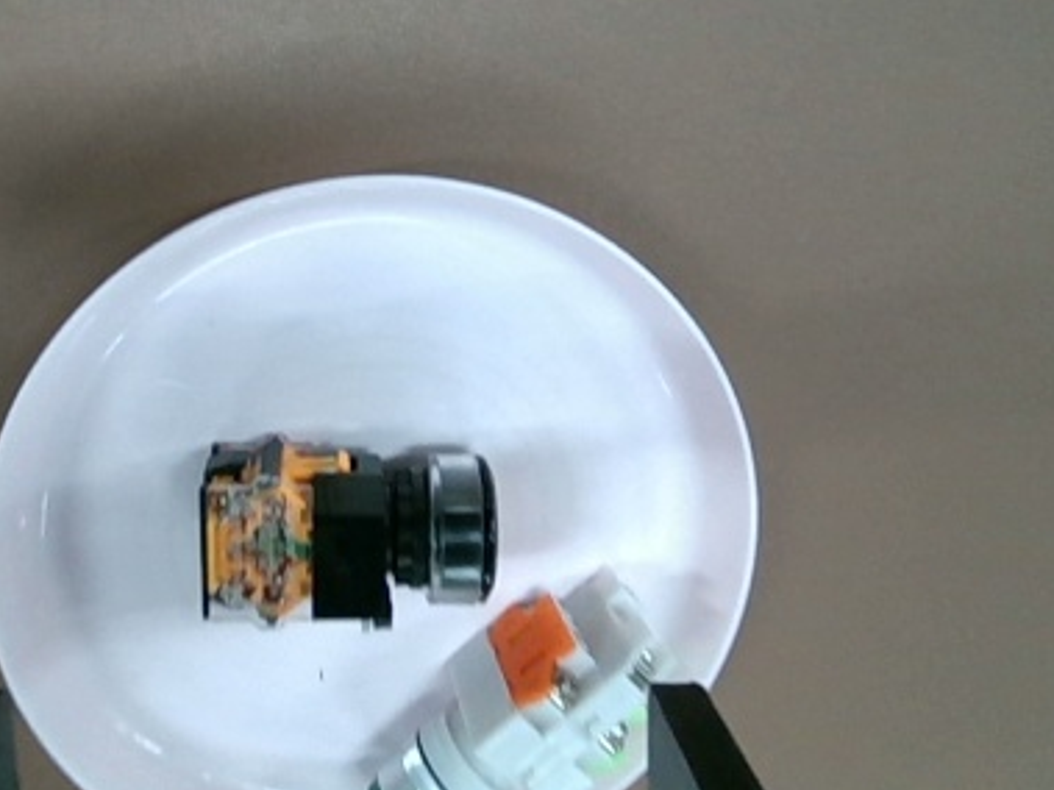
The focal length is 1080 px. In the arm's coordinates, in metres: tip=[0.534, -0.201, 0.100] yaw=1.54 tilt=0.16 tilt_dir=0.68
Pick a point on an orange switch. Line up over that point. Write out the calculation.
Orange switch: at (340, 535)
Spot straight below the gripper: (309, 486)
Offset right in the image ≈ 0.007 m
Offset up in the image ≈ -0.011 m
Image right, in the arm's axes = (cos(yaw), sin(yaw)) = (cos(1.54), sin(1.54)) = (0.031, 1.000)
Image up, in the arm's axes = (-sin(yaw), cos(yaw)) = (-1.000, 0.031)
Move = offset right * image right + offset up * image up = 0.007 * (0.031, 1.000) + (-0.011) * (-1.000, 0.031) = (0.011, 0.007) m
New position = tip + move = (0.534, -0.201) + (0.011, 0.007) = (0.545, -0.194) m
Length of the move = sqrt(0.011^2 + 0.007^2) = 0.013 m
Lined up before the move (within 0.02 m)? 0.013 < 0.02, so yes
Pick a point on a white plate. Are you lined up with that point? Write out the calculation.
White plate: at (340, 296)
Spot straight below the gripper: (309, 486)
Offset right in the image ≈ 0.010 m
Offset up in the image ≈ 0.039 m
Image right, in the arm's axes = (cos(yaw), sin(yaw)) = (cos(1.54), sin(1.54)) = (0.031, 1.000)
Image up, in the arm's axes = (-sin(yaw), cos(yaw)) = (-1.000, 0.031)
Move = offset right * image right + offset up * image up = 0.010 * (0.031, 1.000) + 0.039 * (-1.000, 0.031) = (-0.039, 0.011) m
New position = tip + move = (0.534, -0.201) + (-0.039, 0.011) = (0.495, -0.190) m
Length of the move = sqrt((-0.039)^2 + 0.011^2) = 0.041 m
Lined up (within 0.02 m)? 0.041 >= 0.02, so no
